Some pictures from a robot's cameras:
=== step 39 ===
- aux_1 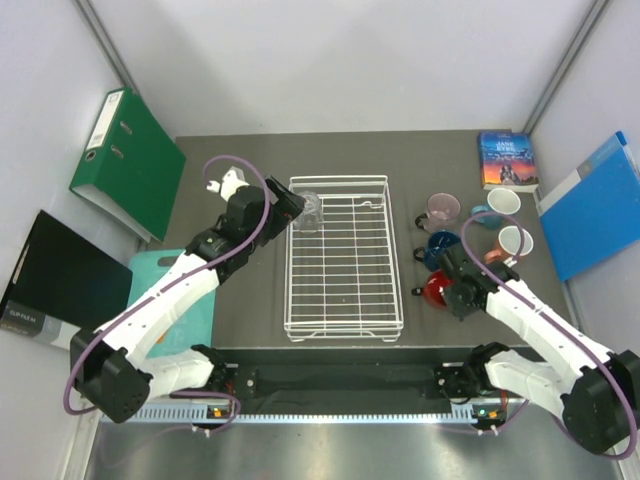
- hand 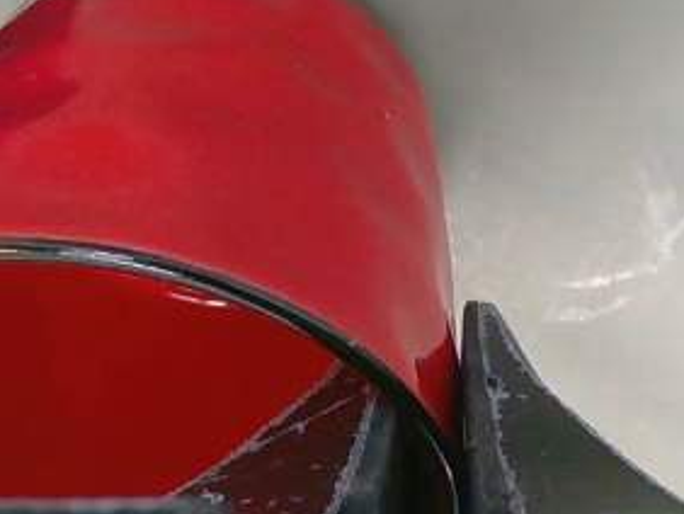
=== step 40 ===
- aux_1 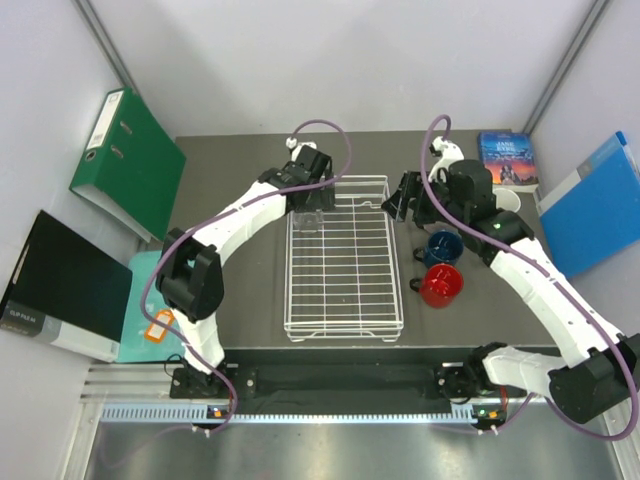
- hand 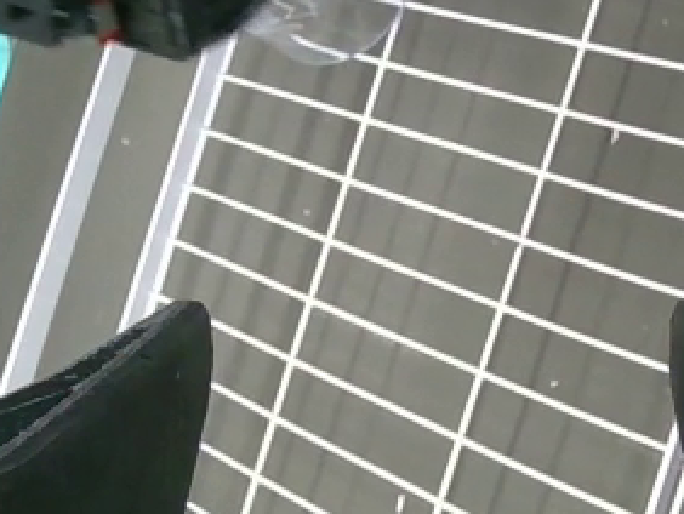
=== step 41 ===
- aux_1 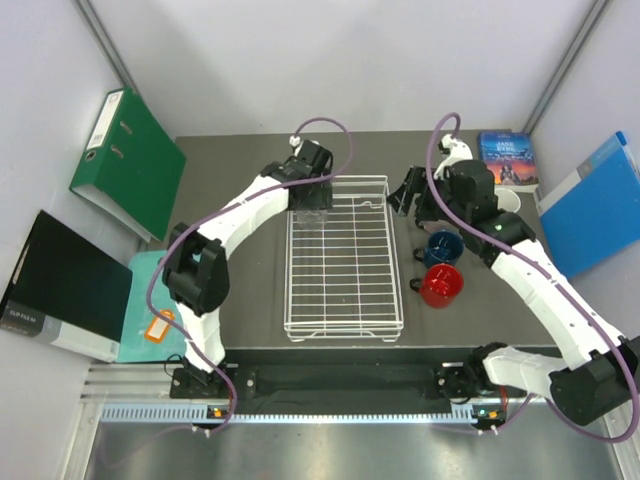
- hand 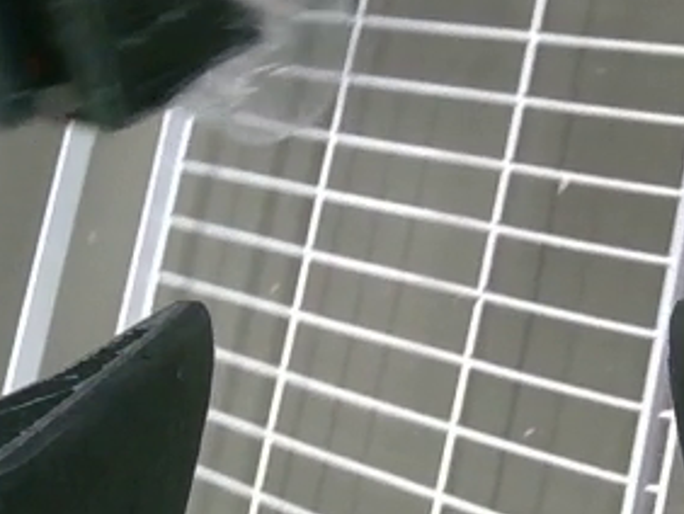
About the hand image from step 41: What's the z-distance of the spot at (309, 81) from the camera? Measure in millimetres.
approx. 479 mm
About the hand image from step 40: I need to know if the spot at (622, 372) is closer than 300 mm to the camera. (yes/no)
no
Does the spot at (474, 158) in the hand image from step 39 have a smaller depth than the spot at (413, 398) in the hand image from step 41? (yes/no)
yes
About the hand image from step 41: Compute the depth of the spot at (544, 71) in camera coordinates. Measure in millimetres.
approx. 414 mm
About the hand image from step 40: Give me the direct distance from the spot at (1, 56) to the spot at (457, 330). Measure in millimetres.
approx. 351 mm
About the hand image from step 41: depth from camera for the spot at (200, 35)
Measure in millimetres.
approx. 310 mm
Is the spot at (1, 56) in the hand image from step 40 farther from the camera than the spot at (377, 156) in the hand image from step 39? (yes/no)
yes
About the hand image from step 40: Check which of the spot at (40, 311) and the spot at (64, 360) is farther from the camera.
the spot at (64, 360)
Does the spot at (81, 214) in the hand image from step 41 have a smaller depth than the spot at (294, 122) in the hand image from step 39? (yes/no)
no
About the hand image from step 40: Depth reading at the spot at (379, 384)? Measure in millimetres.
approx. 437 mm
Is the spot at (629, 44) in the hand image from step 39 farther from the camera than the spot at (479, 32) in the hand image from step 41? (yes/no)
no
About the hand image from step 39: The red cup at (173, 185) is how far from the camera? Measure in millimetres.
approx. 105 mm
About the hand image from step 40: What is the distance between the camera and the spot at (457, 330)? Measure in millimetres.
approx. 419 mm
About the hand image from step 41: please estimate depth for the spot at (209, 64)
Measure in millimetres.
approx. 316 mm
